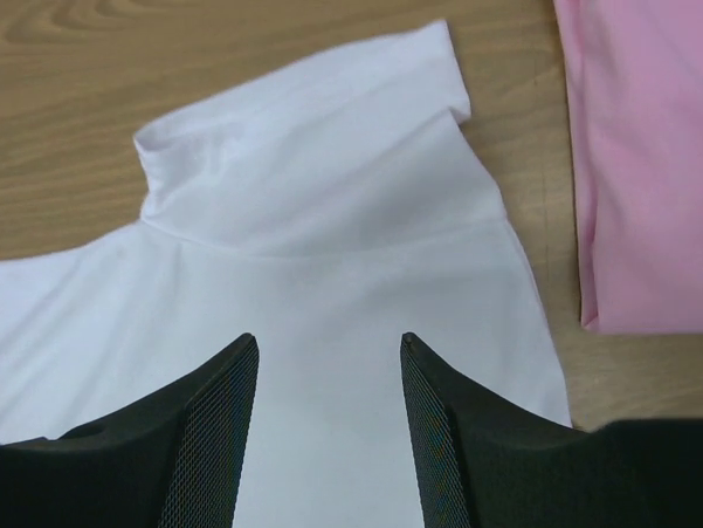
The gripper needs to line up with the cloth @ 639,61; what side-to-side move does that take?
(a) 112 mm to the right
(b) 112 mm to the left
a
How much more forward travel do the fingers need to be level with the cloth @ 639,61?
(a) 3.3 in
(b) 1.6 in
a
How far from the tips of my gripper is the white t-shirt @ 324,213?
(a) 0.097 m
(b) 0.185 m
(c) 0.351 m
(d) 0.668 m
a
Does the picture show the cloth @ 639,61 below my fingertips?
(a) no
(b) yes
a
